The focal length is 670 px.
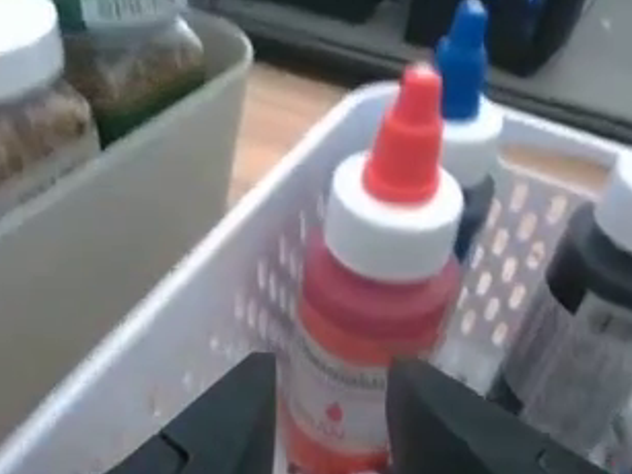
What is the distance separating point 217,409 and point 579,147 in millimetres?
144

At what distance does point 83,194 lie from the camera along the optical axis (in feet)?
0.529

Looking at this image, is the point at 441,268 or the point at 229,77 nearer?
the point at 441,268

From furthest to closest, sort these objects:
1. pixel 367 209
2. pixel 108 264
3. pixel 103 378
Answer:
pixel 108 264 > pixel 367 209 > pixel 103 378

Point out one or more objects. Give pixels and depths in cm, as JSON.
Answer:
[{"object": "red-capped bottle", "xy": [369, 310], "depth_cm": 14.2}]

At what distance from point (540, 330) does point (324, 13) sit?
2.417 m

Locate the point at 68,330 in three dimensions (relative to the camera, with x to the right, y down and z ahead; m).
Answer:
(-0.069, 0.026, 0.182)

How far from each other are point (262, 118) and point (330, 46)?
0.216ft

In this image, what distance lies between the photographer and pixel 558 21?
221.9cm

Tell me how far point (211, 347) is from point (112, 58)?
8.6 centimetres

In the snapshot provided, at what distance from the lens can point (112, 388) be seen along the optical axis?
0.382 ft

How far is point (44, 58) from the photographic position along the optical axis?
0.500 feet

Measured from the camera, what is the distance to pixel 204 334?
0.145 meters

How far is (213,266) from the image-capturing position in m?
0.138

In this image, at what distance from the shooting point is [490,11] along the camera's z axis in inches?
88.12

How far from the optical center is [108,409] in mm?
117

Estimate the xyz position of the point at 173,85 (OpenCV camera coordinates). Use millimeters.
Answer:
(-43, -45, 200)
